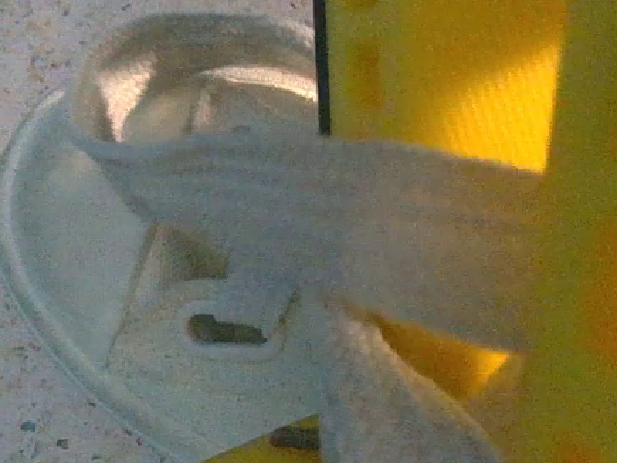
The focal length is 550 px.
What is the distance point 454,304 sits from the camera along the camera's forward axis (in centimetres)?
6.0

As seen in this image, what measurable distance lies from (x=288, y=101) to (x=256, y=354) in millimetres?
67

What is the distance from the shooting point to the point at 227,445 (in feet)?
0.356

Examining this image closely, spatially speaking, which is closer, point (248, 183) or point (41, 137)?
point (248, 183)

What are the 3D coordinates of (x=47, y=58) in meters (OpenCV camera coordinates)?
(-0.087, -0.058, 0.189)

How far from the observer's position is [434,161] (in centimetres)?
5.8

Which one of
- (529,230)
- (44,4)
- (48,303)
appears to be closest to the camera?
(529,230)

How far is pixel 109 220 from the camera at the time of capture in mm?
115

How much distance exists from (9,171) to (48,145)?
0.037 feet

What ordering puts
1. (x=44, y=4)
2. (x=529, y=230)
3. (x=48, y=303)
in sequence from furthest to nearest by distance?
(x=44, y=4) → (x=48, y=303) → (x=529, y=230)

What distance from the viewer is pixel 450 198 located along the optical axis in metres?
0.058

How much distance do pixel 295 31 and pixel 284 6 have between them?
0.050m

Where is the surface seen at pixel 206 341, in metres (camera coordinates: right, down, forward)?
(-0.020, 0.021, 0.108)

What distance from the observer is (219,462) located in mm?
73

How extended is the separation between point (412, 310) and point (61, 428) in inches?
5.31

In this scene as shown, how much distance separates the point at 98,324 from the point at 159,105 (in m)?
0.051

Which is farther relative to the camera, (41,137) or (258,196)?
(41,137)

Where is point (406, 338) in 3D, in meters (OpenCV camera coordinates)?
(0.011, 0.013, 0.064)

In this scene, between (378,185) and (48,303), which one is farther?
(48,303)

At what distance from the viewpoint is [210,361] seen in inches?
4.24

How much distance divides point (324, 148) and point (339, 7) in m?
0.016

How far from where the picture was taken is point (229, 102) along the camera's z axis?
13.6 centimetres

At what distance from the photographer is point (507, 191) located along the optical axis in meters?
0.056
